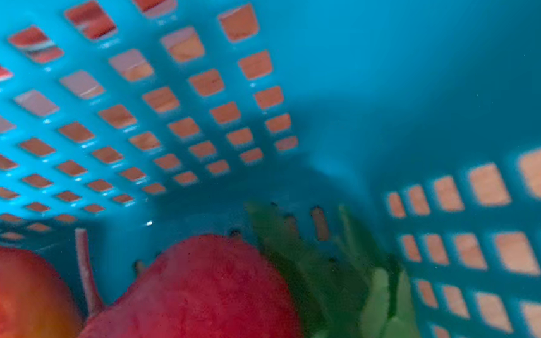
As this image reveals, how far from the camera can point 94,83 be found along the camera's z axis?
0.083 metres

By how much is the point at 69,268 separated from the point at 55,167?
0.192 feet

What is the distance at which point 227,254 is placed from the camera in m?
0.091

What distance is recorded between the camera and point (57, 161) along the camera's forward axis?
102mm

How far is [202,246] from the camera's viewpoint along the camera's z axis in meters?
0.092

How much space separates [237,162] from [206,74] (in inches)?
1.77

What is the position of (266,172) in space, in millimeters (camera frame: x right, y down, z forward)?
(-3, 1, 139)

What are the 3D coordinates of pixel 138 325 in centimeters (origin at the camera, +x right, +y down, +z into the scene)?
(-2.6, 2.8, 8.0)

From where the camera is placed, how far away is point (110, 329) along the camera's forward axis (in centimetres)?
8.2

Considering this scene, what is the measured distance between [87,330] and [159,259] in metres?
0.020

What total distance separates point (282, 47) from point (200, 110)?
27 mm

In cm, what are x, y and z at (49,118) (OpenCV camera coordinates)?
(-4.8, -1.0, 8.5)

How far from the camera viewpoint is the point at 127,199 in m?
0.136

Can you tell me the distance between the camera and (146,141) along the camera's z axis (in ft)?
0.346

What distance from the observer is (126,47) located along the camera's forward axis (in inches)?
2.77

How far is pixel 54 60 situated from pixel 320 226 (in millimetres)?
96

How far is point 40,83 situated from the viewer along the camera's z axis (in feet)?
0.239
